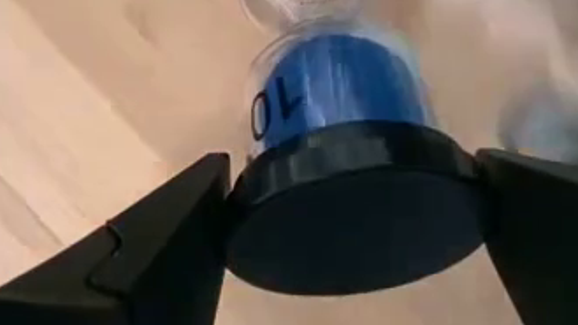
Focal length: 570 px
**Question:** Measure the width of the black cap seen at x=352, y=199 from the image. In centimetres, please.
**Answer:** 3.9 centimetres

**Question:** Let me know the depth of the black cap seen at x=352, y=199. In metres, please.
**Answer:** 0.088 metres

